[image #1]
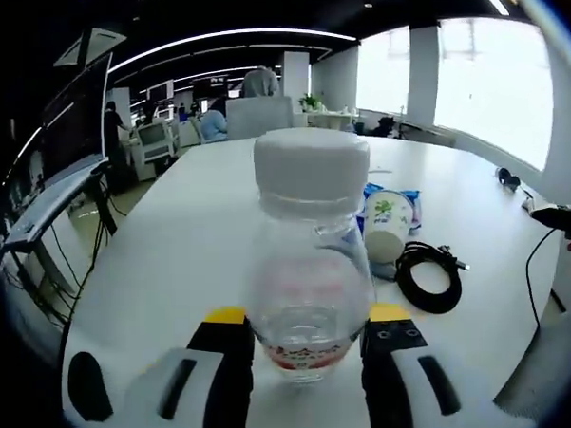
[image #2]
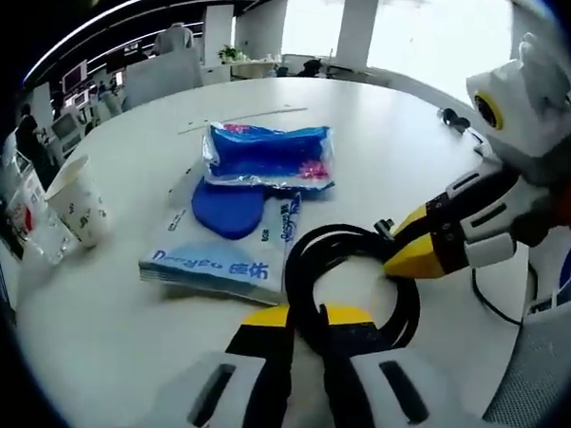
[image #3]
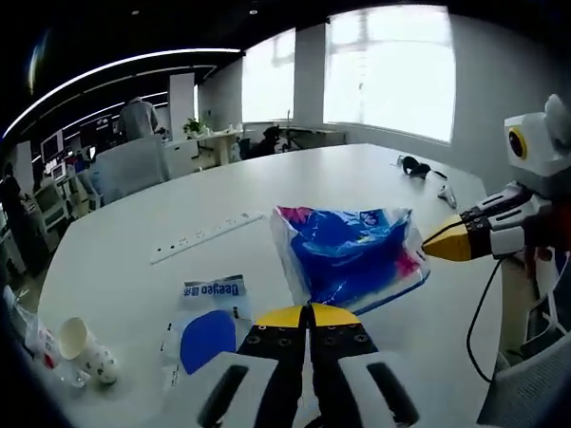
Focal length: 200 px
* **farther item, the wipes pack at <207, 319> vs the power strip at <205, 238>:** The power strip
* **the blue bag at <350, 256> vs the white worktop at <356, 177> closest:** The blue bag
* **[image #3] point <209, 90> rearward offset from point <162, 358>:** 466 cm
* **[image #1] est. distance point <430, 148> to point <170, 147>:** 269 cm
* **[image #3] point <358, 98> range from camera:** 209 cm
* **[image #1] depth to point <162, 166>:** 253 cm
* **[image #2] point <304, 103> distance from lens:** 47 cm
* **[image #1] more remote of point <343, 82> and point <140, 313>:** Point <343, 82>
